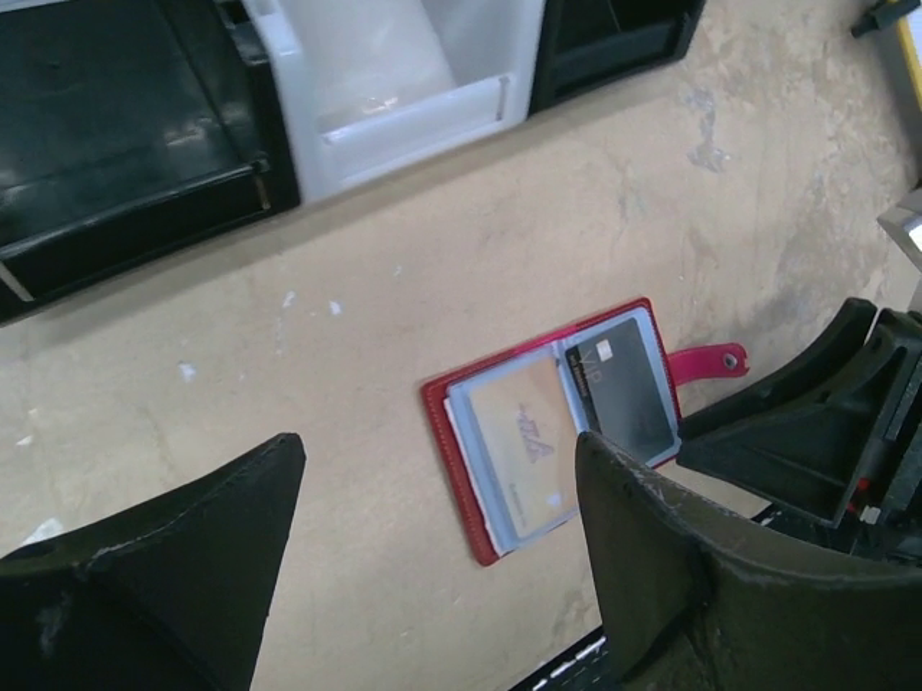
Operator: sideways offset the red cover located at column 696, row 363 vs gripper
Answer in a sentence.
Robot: The off-center distance of the red cover located at column 696, row 363 from the gripper centerline is 0.153 m right.
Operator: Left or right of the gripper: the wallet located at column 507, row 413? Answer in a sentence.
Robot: To grasp the wallet located at column 507, row 413, the jaws have to slide right.
